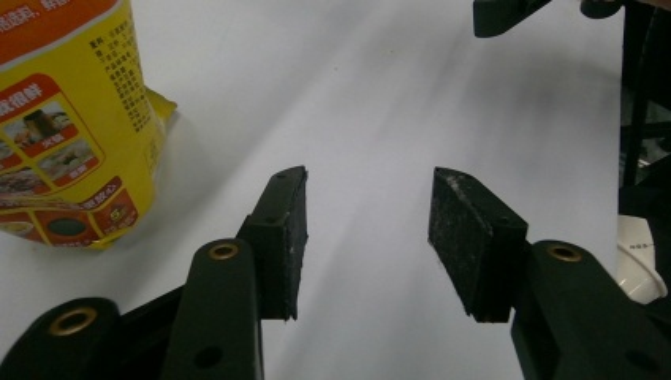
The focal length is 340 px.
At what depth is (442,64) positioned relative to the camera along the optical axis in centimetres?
27.6

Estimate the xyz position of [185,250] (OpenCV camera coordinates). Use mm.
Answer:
(-75, 31, 172)

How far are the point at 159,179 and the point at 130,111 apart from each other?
0.222 feet

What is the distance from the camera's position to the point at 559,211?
0.762 feet

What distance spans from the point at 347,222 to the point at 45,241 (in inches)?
5.43

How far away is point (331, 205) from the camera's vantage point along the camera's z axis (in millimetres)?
200

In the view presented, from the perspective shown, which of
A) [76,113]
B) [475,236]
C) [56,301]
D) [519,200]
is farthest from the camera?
[519,200]

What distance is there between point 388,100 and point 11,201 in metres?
0.209

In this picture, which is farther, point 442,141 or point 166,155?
point 442,141

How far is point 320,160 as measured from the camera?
21.3 centimetres

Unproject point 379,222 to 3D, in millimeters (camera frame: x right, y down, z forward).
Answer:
(25, 19, 202)

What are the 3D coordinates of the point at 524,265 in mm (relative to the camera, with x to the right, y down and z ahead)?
(40, 16, 73)

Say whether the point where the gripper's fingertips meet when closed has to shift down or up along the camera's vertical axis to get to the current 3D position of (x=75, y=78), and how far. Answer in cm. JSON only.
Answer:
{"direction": "up", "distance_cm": 3.6}

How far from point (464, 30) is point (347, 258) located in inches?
9.33

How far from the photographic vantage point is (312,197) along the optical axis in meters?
0.200

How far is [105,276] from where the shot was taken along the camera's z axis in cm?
16.0

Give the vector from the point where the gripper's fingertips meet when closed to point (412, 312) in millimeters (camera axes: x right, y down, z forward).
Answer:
(31, 63, 69)

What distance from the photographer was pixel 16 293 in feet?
0.491

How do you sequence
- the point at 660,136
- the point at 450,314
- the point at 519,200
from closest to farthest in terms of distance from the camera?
1. the point at 450,314
2. the point at 519,200
3. the point at 660,136

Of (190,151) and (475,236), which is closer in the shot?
(475,236)

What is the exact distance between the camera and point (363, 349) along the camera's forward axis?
0.168 meters

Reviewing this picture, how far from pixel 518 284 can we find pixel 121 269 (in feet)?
0.550

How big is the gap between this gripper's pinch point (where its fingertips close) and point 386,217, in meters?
0.096

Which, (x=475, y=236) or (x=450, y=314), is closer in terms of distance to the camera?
(x=475, y=236)

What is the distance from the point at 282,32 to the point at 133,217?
17.4cm

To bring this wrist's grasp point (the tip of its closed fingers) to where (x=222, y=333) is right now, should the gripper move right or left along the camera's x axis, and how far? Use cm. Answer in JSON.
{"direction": "left", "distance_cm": 2.7}

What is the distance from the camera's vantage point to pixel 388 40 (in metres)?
0.277
